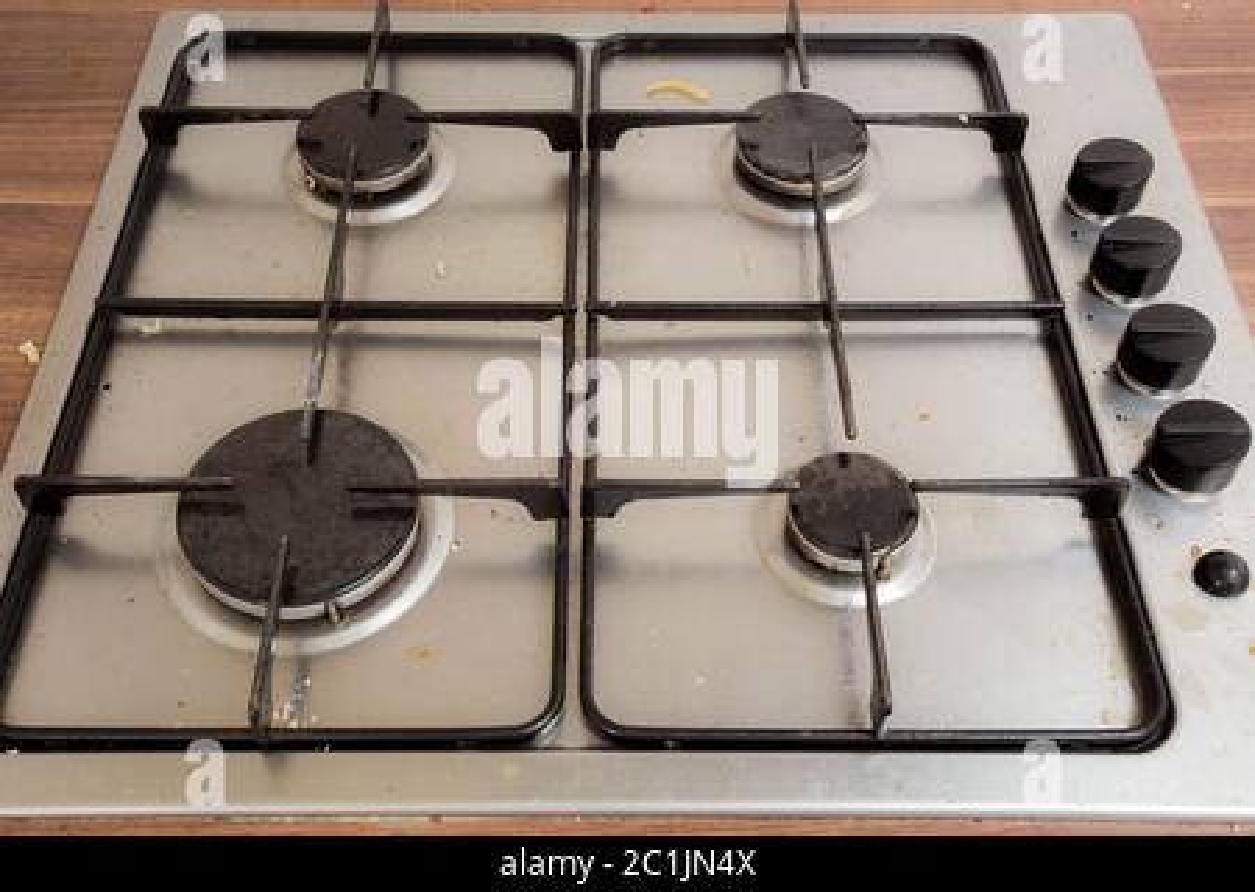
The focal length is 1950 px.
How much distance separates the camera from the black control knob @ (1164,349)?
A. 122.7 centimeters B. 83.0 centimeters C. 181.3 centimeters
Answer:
B
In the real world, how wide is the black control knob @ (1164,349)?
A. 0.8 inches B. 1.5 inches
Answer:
B
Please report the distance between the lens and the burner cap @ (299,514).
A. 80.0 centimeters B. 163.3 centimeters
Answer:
A
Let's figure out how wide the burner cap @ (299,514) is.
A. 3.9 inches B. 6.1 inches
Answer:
A
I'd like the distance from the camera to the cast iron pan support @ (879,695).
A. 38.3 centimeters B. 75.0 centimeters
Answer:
B
